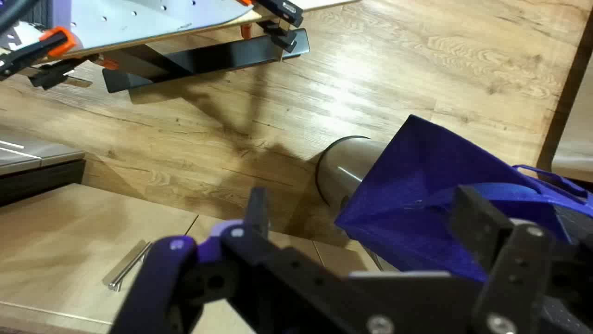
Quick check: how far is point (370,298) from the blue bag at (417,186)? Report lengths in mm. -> 447 mm.
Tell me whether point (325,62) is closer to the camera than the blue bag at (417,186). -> No.
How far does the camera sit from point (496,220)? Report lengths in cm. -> 12.7 cm.
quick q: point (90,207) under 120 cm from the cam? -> Yes.
